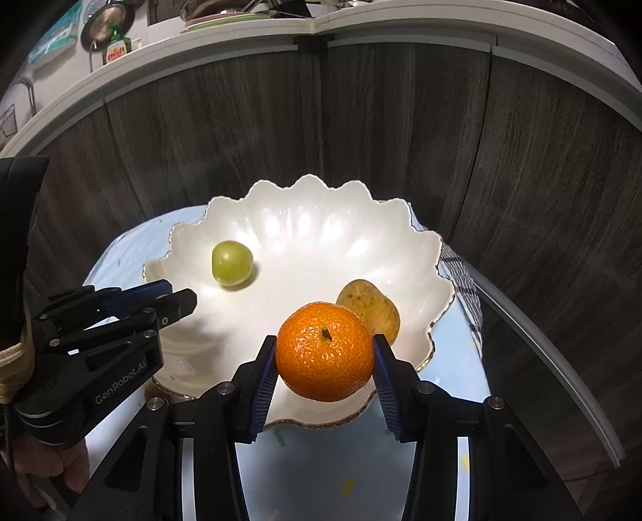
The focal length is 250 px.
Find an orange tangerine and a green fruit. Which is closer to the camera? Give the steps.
Orange tangerine: pixel (325, 356), depth ≈ 9.2 cm
Green fruit: pixel (232, 262), depth ≈ 23.6 cm
Depths: 9.2 < 23.6
Closer: orange tangerine
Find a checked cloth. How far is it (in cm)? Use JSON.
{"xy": [466, 288], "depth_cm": 25.7}
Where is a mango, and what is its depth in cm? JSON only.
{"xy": [371, 310], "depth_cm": 18.5}
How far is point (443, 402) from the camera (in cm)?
6.3
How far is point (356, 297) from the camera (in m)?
0.21
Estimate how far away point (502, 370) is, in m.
0.34
